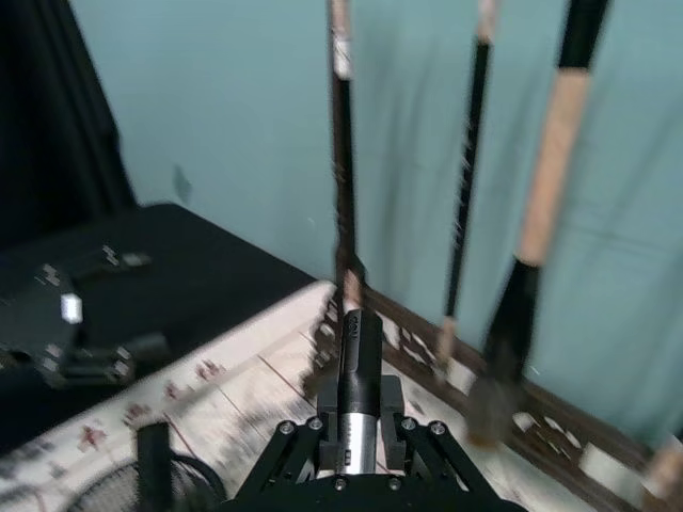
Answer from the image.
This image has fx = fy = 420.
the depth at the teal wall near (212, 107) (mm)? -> around 533 mm
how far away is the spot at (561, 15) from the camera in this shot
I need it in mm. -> around 248 mm
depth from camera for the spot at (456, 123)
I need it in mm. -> around 324 mm
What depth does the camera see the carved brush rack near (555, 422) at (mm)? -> around 235 mm
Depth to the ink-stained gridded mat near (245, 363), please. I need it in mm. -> around 383 mm
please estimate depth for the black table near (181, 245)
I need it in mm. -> around 558 mm
